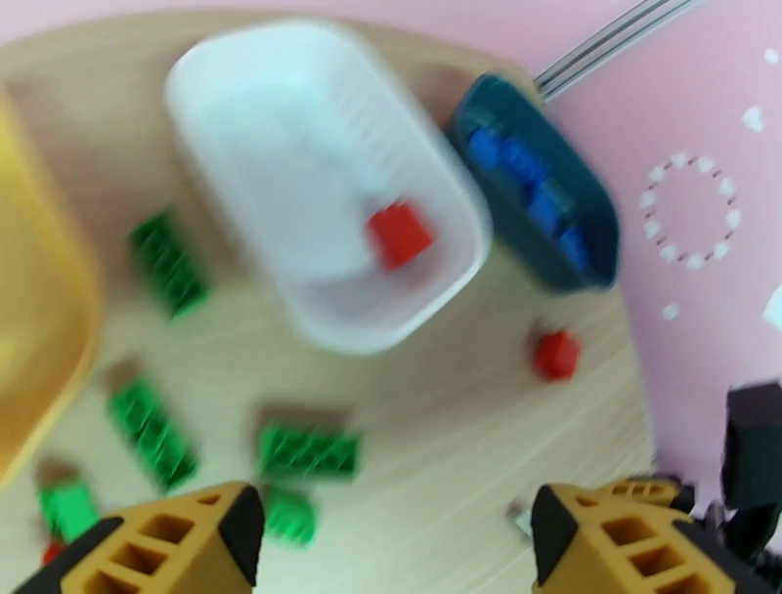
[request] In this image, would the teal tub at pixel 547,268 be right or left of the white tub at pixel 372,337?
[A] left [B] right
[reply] [B] right
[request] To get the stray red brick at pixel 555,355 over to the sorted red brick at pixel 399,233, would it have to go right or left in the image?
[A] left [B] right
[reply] [A] left
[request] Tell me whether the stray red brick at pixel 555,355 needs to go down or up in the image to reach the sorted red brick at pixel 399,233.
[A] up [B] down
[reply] [A] up
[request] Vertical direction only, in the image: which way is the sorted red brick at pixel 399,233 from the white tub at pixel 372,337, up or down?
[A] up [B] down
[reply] [A] up
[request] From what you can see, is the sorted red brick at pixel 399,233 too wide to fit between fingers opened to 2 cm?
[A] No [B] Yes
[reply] [B] Yes
